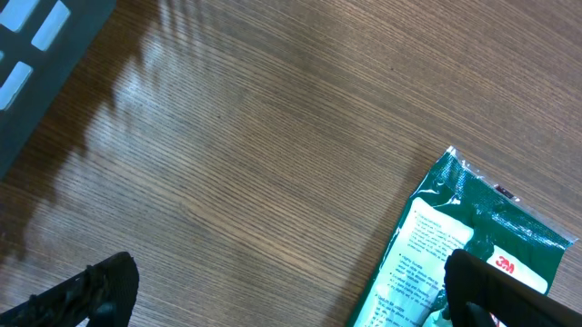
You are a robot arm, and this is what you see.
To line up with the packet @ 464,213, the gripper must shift right.
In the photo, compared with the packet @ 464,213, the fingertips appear lower.
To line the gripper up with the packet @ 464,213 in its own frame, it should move 13 centimetres to the right and 6 centimetres down.
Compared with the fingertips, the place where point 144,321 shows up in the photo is lower.
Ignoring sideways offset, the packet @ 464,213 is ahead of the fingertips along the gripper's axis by 12 centimetres.
